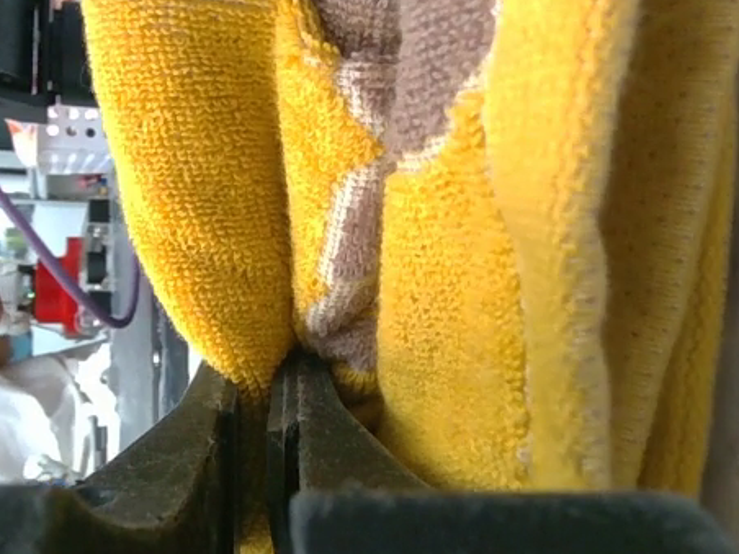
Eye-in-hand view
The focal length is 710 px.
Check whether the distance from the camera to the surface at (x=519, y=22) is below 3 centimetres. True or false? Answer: false
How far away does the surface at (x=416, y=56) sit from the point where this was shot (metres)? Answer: 0.085
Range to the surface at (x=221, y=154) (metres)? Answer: 0.108
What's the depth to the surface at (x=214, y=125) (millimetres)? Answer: 107
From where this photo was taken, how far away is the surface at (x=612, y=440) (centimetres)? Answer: 7.4
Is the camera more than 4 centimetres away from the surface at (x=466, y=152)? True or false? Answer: true
